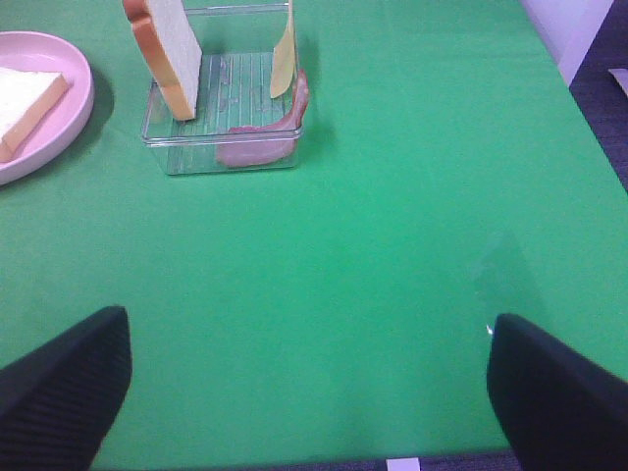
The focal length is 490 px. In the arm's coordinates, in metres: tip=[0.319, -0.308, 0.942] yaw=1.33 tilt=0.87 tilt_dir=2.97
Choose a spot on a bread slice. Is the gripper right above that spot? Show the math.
Bread slice: pixel (164, 34)
Spot straight below the gripper: (330, 434)
Error right in the picture: about -0.134 m
Error up in the picture: about 0.305 m
Picture right, in the arm's axes = (cos(yaw), sin(yaw)) = (cos(1.33), sin(1.33)) = (0.238, 0.971)
Picture up, in the arm's axes = (-sin(yaw), cos(yaw)) = (-0.971, 0.238)
Move = error right * picture right + error up * picture up = -0.134 * (0.238, 0.971) + 0.305 * (-0.971, 0.238) = (-0.328, -0.058) m
New position = tip + move = (0.319, -0.308) + (-0.328, -0.058) = (-0.009, -0.366) m
Length of the move = sqrt((-0.328)^2 + (-0.058)^2) = 0.333 m
Lined up (within 0.02 m)? 0.333 >= 0.02, so no
